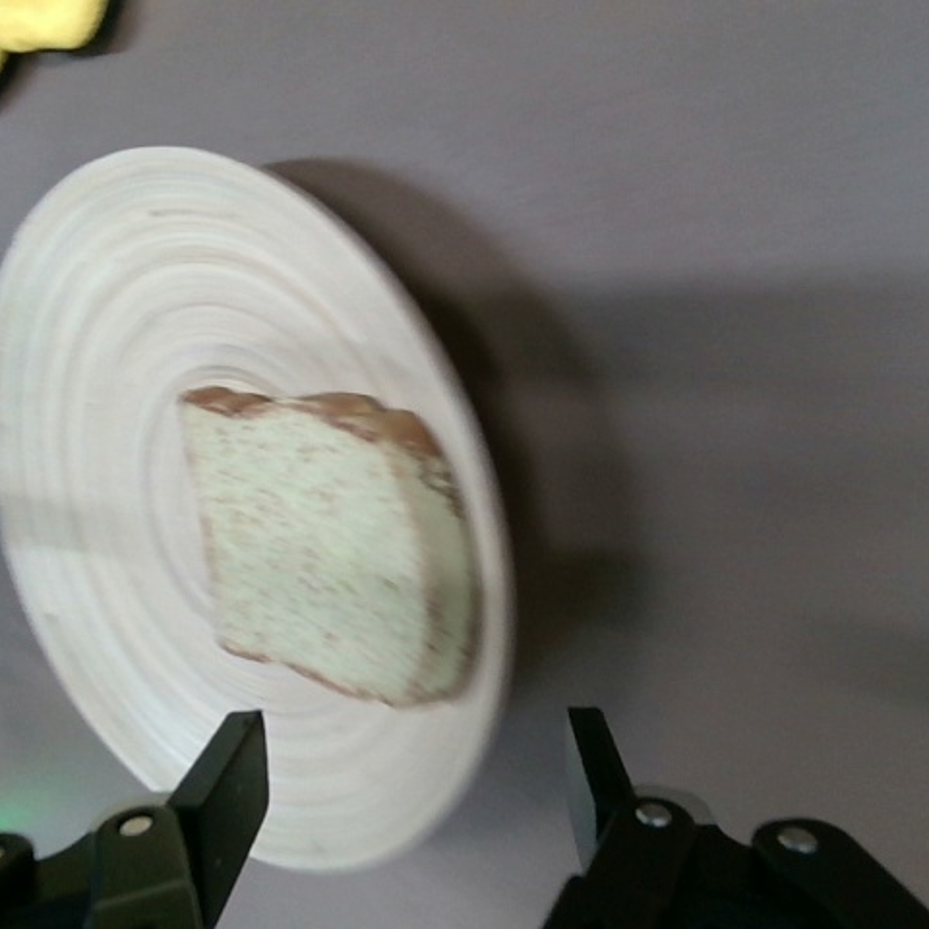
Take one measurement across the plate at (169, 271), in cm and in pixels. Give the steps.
Physical span ≈ 28.7 cm
Edge pixels: (129, 151), (366, 863)
Apparent span = √((366 - 129)² + (863 - 151)²) = 750 px
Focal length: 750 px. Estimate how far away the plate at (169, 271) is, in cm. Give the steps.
Distance = focal length × physical span / apparent span = 750 × 28.7 / 750 = 28.7 cm
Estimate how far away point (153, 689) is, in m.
0.372
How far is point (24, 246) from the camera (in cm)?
32.0
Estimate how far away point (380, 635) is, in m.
0.274
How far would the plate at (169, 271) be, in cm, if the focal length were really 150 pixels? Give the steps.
Distance = focal length × physical span / apparent span = 150 × 28.7 / 750 = 5.7 cm
